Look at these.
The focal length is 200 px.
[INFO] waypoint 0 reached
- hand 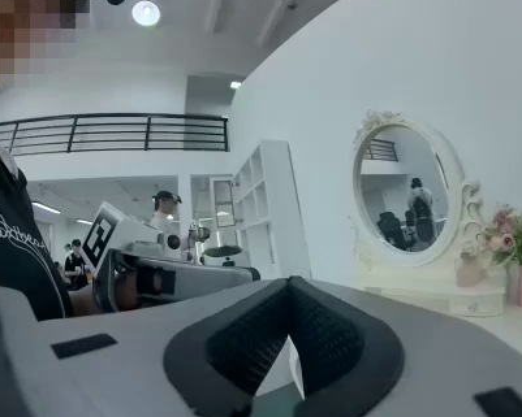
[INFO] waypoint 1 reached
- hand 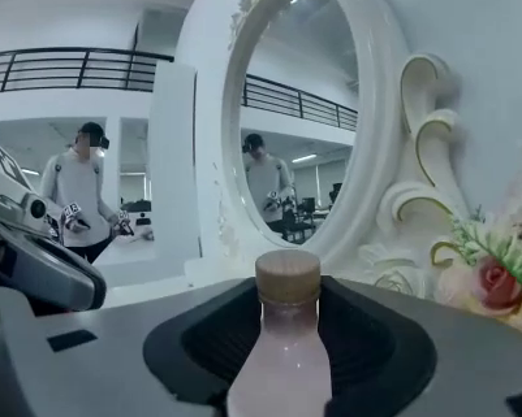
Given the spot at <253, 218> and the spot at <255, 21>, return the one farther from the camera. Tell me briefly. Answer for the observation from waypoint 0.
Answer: The spot at <255, 21> lies farther out.
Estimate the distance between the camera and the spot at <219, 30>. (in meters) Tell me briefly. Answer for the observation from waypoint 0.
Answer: Maybe 3.71 m.
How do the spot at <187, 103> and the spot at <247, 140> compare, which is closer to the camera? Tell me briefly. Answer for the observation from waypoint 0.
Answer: I'd say the spot at <247, 140>.
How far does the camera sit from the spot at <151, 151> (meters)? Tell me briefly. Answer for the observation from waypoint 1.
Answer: 0.97 m or so.
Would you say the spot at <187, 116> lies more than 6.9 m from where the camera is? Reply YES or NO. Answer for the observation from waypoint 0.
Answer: NO
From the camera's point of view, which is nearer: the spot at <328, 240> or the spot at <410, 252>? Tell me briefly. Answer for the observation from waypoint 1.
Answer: The spot at <410, 252>, by the look of it.
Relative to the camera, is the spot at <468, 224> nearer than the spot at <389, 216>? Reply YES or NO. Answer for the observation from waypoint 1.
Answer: YES
